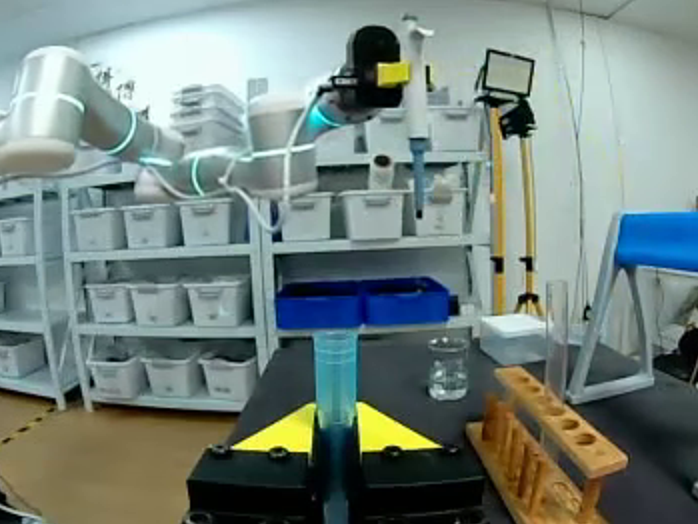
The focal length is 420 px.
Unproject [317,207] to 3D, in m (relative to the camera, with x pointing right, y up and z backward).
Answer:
(-0.157, 0.271, -2.063)

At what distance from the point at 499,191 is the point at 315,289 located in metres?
1.16

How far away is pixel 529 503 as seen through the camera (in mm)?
306

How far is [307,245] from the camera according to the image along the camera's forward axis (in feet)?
6.72

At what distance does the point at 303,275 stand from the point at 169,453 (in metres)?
1.32

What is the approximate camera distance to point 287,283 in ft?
8.45

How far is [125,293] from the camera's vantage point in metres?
2.11

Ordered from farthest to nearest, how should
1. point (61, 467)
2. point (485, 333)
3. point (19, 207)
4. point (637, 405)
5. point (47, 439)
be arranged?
1. point (19, 207)
2. point (47, 439)
3. point (61, 467)
4. point (485, 333)
5. point (637, 405)

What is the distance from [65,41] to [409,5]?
2.61 meters

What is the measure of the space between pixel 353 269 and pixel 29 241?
2.05 metres

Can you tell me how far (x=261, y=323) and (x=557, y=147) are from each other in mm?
2187

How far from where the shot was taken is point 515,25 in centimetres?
247.3

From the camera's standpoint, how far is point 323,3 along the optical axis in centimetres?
245.0

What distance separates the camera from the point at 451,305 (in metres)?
2.16

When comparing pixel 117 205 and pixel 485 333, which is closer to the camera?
pixel 485 333

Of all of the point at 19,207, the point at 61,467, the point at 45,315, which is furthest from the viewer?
the point at 19,207

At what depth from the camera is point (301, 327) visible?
6.691 ft

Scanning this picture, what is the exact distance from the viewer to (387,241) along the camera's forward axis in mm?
2009

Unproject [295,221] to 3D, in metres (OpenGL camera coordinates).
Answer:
(-0.266, 0.203, -2.068)

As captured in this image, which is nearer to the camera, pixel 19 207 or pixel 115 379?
pixel 115 379

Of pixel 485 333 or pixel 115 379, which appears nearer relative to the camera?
pixel 485 333

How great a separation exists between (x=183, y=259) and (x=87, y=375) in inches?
37.84

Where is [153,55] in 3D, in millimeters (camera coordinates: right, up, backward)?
(-1358, 1439, -2456)
